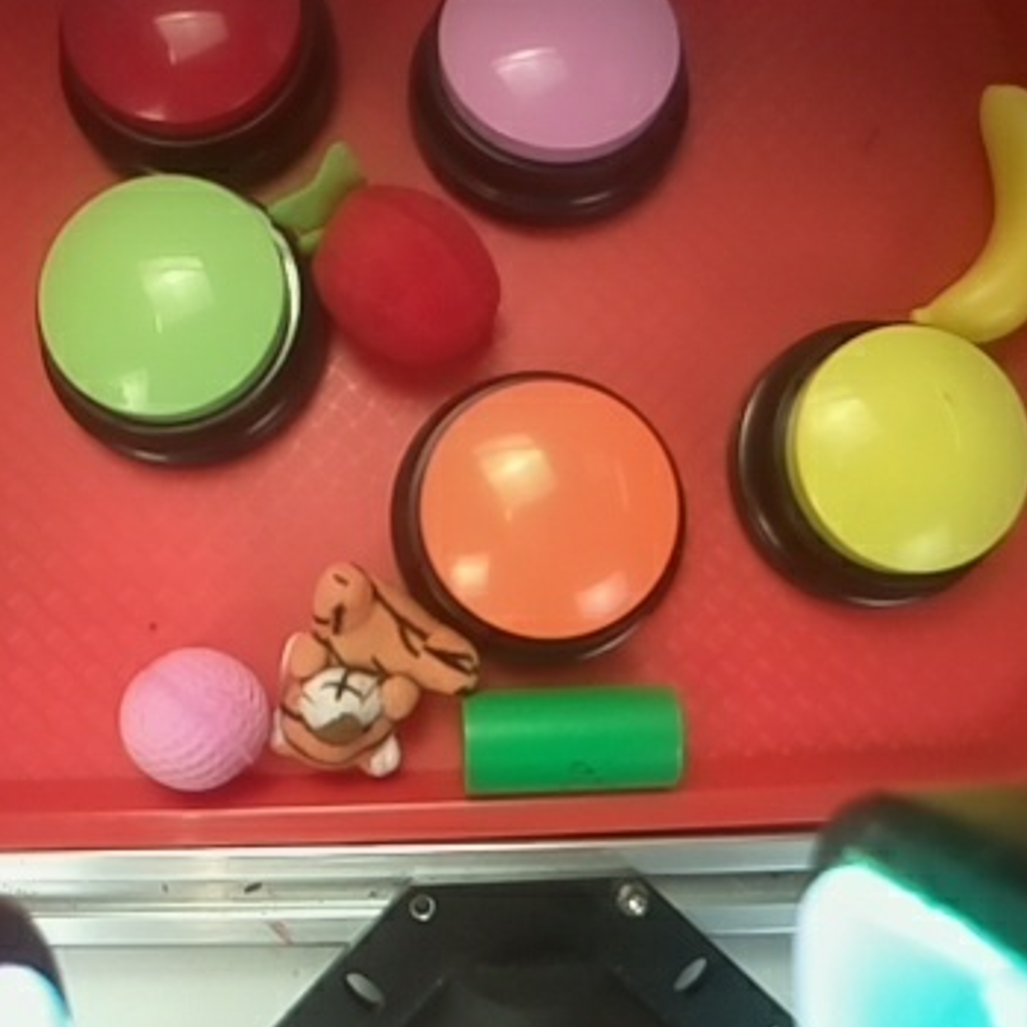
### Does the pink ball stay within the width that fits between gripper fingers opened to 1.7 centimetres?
No.

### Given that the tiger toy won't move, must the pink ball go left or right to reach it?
Right.

